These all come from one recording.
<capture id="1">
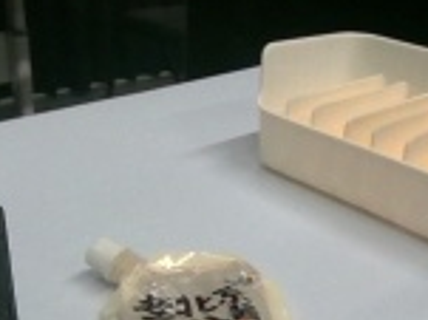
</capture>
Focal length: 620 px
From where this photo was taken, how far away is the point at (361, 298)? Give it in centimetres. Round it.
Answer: The depth is 33 cm.
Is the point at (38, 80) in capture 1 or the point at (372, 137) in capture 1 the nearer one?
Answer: Should be the point at (372, 137) in capture 1.
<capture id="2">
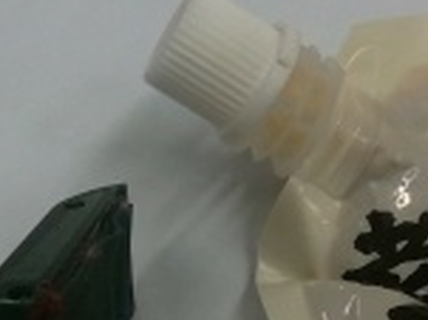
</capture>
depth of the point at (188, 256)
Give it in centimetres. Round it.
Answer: 11 cm, roughly.
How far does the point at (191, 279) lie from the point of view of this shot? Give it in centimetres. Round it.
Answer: 11 cm from the camera.
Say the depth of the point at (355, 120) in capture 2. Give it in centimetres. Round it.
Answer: Looks like 9 cm.
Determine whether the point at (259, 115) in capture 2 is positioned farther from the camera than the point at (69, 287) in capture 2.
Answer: Yes.
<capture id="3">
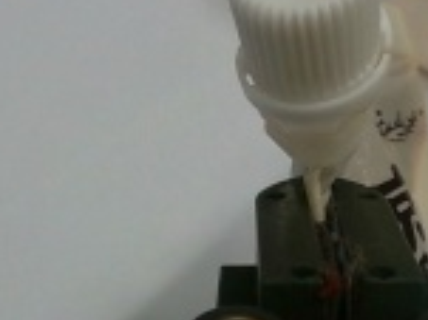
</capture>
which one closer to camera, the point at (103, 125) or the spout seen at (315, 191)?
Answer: That's the spout seen at (315, 191).
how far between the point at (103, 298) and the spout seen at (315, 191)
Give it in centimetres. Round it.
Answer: roughly 14 cm
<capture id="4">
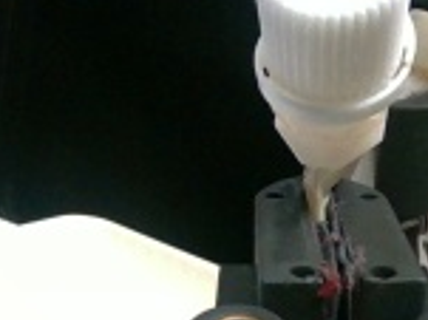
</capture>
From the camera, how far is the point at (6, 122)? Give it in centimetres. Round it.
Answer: Roughly 135 cm from the viewpoint.
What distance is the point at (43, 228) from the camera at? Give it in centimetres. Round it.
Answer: Close to 41 cm.
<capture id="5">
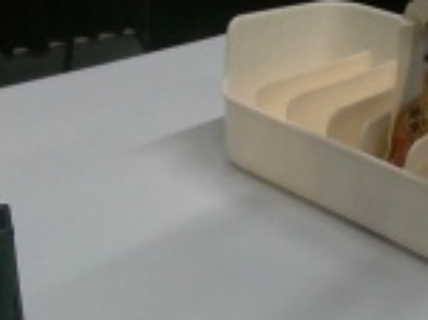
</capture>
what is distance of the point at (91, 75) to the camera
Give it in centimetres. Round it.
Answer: About 56 cm.
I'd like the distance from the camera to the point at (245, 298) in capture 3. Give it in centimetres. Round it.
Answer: Approximately 9 cm.
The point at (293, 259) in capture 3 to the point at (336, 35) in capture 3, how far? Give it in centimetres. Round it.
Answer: About 3 cm, straight-line.
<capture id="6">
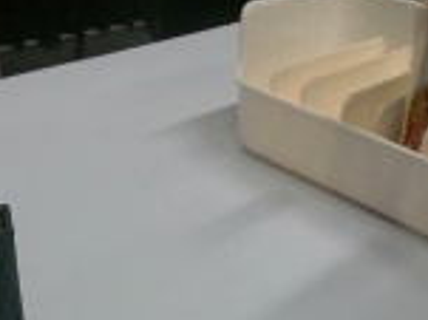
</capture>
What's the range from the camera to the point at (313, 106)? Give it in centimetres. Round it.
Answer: It's roughly 37 cm from the lens.
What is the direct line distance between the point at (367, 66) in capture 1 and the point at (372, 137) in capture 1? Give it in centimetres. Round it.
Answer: The distance is about 13 cm.
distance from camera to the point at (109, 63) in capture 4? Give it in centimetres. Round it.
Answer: About 120 cm from the camera.
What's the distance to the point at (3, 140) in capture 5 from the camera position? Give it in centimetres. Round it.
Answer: About 43 cm from the camera.
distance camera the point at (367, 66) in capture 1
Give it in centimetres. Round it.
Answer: That's 53 cm.
